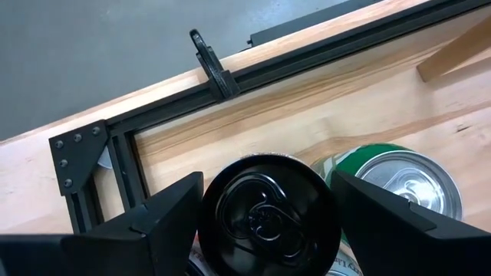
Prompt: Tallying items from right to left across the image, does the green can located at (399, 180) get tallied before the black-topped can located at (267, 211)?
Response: Yes

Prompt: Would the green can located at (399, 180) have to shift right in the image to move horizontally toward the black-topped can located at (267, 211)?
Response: No

